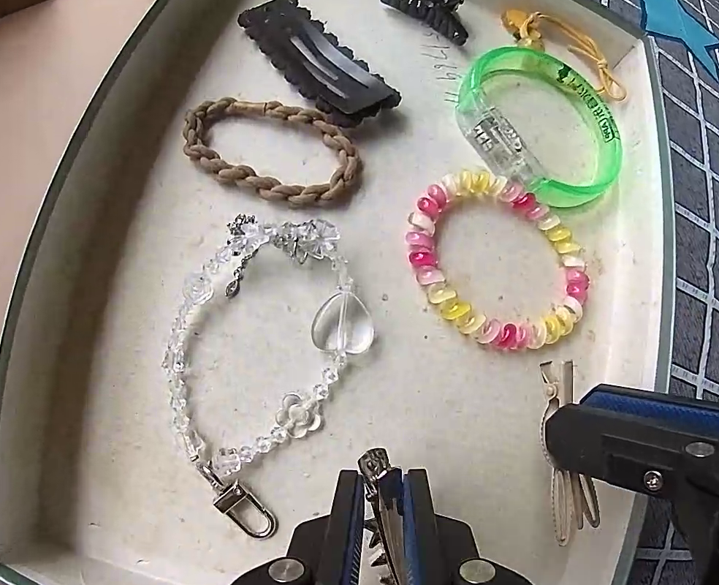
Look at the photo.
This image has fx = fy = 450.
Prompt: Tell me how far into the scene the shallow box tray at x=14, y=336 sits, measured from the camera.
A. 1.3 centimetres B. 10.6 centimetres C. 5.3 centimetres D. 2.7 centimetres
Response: B

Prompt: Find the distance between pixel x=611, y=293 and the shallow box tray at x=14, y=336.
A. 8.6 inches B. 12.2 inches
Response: A

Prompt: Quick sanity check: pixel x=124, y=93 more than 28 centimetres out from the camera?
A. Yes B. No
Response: B

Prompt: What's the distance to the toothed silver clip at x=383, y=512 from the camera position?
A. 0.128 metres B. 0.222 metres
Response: A

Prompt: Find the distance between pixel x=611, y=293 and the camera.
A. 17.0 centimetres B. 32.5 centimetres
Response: A

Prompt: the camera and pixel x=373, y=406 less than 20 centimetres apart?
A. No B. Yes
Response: B

